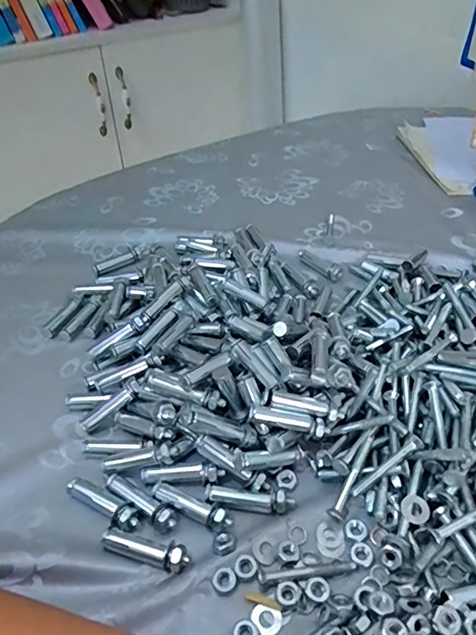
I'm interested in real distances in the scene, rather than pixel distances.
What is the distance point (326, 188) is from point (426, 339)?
0.318m

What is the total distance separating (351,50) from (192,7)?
43.4 centimetres

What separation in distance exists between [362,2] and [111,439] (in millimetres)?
1272

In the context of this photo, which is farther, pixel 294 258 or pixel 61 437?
pixel 294 258

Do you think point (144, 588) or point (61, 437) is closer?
point (144, 588)

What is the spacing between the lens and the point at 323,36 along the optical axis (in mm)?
1268

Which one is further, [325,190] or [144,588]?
[325,190]

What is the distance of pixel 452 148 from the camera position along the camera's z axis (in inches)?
26.97

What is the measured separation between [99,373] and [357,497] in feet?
0.719

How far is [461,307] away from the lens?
1.321ft

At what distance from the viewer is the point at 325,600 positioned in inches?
10.96

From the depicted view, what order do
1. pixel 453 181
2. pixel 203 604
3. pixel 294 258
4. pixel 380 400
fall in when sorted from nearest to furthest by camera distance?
pixel 203 604 < pixel 380 400 < pixel 294 258 < pixel 453 181

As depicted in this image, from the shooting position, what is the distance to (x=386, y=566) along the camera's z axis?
0.959 feet

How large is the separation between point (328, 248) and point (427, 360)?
0.682ft

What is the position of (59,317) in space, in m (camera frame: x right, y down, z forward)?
(-0.162, 0.000, 0.462)

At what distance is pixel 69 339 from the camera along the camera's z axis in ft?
1.474

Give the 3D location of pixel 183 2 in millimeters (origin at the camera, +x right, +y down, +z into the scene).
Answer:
(-141, -823, 1327)

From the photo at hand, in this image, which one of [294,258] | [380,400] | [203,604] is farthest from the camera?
[294,258]

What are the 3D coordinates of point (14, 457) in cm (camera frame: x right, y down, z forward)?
(-15.8, 9.8, 35.9)

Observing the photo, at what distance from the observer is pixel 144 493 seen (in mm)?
329

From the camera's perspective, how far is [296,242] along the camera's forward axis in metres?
0.555

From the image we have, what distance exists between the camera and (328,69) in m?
1.296

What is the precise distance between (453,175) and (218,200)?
298 mm
